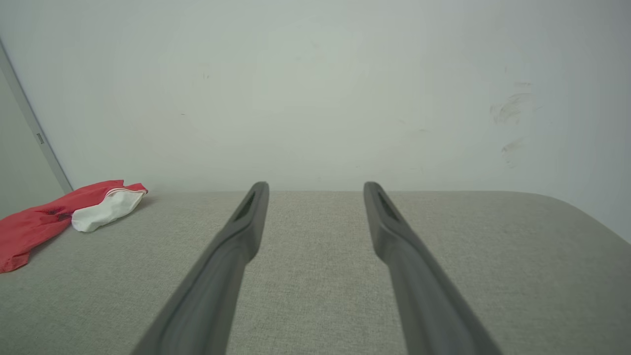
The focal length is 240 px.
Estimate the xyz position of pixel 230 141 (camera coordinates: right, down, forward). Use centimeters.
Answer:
(-24.1, -9.8, 69.6)

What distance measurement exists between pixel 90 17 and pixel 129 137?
13.56 inches

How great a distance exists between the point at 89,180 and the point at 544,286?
125.9 cm

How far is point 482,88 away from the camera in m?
0.527

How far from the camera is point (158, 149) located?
29.72 inches

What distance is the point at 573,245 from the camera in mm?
287

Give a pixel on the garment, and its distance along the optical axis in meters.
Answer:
[54, 217], 0.455 meters

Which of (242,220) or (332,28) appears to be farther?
(332,28)

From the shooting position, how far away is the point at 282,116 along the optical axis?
0.639 m

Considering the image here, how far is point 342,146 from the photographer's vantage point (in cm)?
64.3

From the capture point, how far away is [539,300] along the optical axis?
22.5 cm

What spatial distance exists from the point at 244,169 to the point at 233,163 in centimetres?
3.5

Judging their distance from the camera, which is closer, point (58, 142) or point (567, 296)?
point (567, 296)

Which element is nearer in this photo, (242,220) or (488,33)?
(242,220)

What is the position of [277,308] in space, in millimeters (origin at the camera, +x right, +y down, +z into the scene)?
(-38, 137, 245)

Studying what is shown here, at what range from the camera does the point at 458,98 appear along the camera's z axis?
1.788ft

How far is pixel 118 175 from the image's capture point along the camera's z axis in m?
0.834

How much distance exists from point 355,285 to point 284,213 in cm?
18.8
